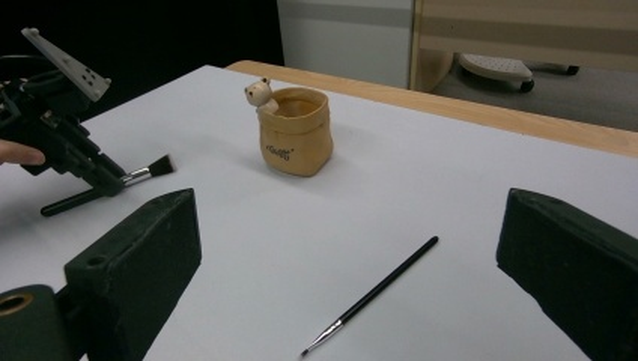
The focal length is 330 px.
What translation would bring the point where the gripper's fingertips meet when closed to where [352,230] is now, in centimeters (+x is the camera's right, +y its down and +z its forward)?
(2.3, 4.1, 19.2)

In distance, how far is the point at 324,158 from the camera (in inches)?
14.58

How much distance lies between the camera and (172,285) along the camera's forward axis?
0.245 ft

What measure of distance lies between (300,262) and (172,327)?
11.0 centimetres

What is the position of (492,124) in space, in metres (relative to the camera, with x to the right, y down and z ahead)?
(0.243, -0.078, 0.453)

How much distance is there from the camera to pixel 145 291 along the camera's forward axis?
65 mm

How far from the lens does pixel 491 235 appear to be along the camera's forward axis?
284 millimetres

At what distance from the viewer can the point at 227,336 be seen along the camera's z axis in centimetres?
23.8

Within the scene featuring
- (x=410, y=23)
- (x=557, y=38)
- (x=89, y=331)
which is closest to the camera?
(x=89, y=331)

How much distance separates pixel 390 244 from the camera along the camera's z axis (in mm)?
288

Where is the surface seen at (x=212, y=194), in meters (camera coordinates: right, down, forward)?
(-0.117, 0.016, 0.365)

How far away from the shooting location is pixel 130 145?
1.532 ft

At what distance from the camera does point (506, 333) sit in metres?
0.221

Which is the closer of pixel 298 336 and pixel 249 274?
pixel 298 336

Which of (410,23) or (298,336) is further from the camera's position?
(410,23)

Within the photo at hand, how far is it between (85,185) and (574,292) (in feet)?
1.557

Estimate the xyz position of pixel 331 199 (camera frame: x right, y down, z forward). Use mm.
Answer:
(14, 20, 340)

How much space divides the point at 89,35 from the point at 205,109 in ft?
2.830

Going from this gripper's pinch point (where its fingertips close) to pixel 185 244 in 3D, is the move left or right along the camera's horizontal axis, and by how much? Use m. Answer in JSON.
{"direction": "left", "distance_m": 0.042}

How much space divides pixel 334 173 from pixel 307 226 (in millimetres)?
83

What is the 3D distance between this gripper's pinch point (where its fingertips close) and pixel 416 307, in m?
0.168

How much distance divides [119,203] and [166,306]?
0.352 m

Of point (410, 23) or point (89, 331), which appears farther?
point (410, 23)

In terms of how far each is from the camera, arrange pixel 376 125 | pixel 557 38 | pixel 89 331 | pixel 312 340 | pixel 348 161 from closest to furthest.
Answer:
pixel 89 331
pixel 312 340
pixel 348 161
pixel 376 125
pixel 557 38

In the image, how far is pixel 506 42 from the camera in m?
1.279

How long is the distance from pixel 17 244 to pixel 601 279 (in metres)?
0.454

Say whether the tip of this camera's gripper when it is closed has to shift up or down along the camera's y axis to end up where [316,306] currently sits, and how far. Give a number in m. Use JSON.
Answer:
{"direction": "down", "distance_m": 0.090}
